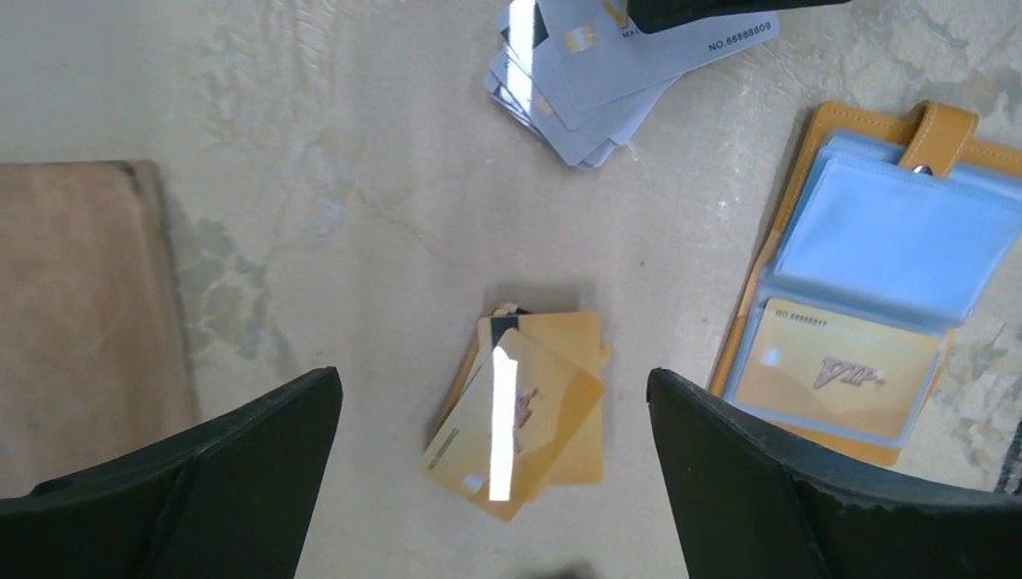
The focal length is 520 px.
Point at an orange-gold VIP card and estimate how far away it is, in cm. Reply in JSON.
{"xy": [839, 368], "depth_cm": 24.5}
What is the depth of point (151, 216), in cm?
23.5
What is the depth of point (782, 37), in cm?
22.4
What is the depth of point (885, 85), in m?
0.228
